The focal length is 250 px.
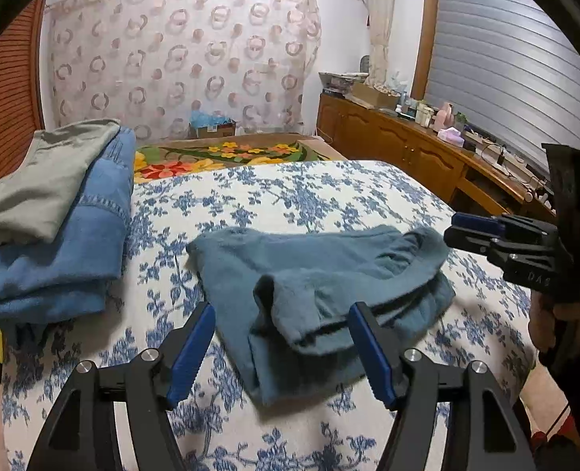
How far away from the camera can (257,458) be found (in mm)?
109

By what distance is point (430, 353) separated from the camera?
182mm

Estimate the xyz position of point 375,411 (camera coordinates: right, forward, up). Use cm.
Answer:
(6.5, 14.1, -12.9)

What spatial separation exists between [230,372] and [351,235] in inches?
7.16

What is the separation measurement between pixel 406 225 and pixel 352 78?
202.0 cm

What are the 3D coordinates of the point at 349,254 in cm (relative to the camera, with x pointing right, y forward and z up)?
(5.9, 24.1, -1.9)

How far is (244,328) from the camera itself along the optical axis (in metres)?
0.167

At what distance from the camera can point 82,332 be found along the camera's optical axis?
14.8cm

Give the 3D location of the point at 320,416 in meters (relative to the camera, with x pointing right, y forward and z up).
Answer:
(0.023, 0.138, -0.125)

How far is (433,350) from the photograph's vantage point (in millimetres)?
184

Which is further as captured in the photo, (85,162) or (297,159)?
(297,159)

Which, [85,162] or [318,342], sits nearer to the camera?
[318,342]

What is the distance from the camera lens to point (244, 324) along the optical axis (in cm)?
16.8

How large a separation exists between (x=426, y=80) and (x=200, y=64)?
5.989ft

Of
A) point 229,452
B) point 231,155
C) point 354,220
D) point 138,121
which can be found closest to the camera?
point 229,452

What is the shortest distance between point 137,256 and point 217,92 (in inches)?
77.10

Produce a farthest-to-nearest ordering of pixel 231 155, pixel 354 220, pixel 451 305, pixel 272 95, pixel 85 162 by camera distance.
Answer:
1. pixel 272 95
2. pixel 231 155
3. pixel 354 220
4. pixel 451 305
5. pixel 85 162

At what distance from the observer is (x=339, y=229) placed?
0.309 m

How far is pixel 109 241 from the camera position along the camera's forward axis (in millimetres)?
156

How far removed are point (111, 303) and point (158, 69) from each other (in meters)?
1.999

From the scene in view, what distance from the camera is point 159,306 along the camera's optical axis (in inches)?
7.43

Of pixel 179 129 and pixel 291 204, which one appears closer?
pixel 291 204

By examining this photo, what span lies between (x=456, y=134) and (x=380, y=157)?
60.9 centimetres
